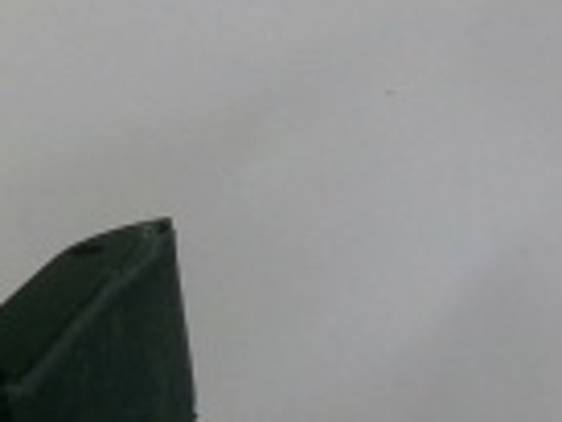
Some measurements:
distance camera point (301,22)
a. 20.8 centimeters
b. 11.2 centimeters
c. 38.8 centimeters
a
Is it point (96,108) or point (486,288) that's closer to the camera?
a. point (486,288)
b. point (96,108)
a
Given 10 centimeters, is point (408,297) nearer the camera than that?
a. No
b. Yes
a
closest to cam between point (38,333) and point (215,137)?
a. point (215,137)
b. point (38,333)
b
